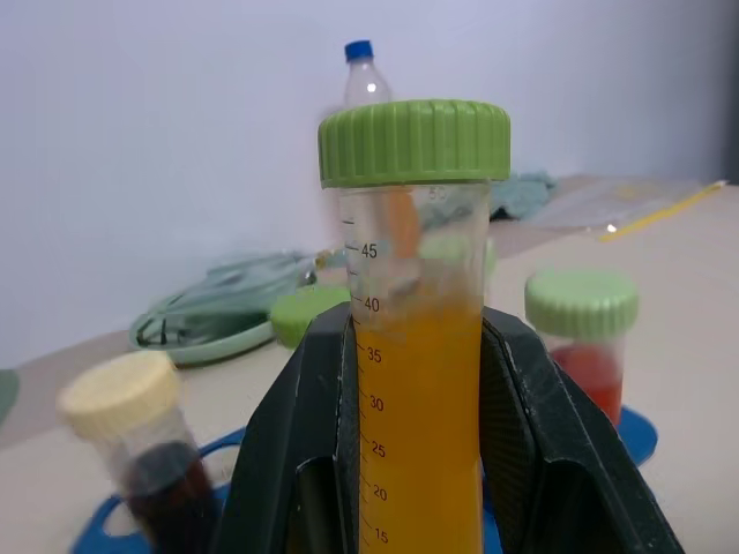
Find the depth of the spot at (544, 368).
Around 0.069 m.
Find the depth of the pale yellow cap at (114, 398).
Around 0.142 m.
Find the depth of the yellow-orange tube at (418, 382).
Around 0.079 m.
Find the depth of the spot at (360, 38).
Around 0.560 m.
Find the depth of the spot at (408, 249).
Around 0.075 m.
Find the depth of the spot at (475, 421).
Around 0.085 m.
